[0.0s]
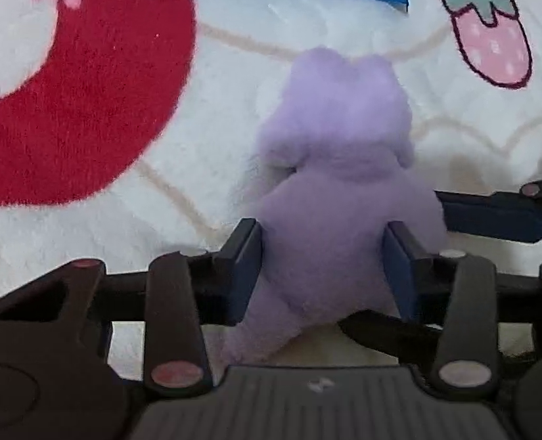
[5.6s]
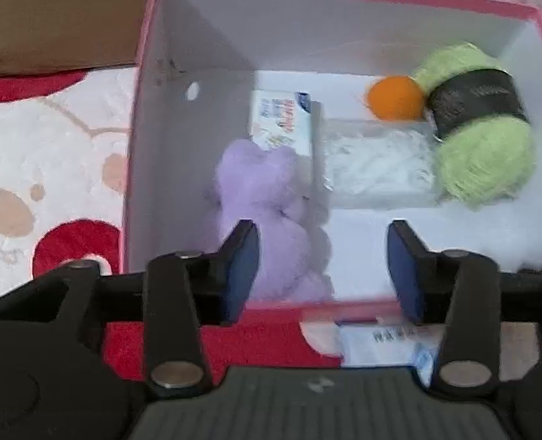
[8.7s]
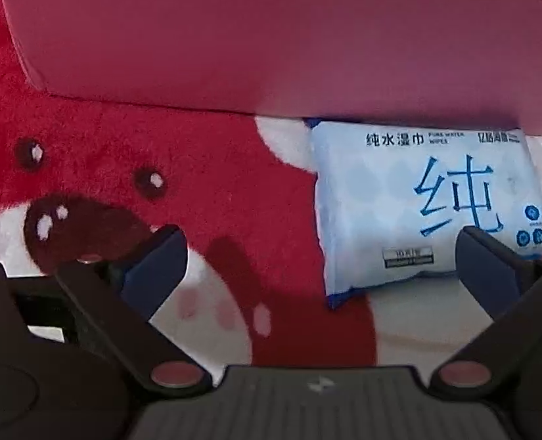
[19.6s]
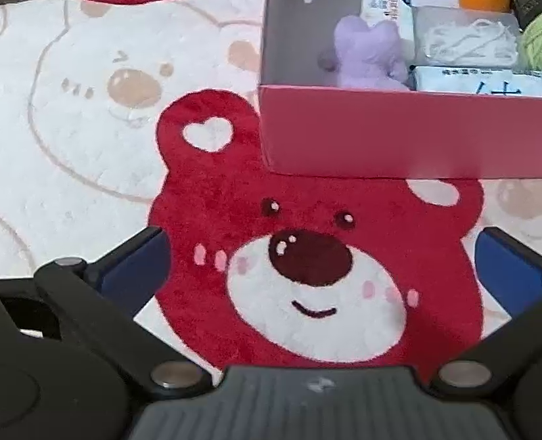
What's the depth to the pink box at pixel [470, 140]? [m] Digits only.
0.289
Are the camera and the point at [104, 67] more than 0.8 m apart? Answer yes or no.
no
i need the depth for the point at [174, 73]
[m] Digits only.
0.387
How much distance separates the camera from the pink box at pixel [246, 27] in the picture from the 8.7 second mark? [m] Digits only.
0.148
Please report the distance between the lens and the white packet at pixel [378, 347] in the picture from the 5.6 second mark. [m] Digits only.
0.321
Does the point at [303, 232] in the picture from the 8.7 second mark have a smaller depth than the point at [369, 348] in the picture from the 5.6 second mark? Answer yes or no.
yes
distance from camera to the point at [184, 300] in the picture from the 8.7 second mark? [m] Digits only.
0.188
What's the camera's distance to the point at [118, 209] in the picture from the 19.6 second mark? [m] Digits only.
0.346
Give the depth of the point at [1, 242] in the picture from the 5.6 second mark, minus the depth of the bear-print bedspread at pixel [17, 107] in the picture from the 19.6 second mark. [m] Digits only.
-0.059
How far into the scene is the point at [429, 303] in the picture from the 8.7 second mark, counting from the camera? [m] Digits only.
0.214
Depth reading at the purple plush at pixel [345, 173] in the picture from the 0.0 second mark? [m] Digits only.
0.152
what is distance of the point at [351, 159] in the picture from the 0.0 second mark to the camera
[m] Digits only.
0.156
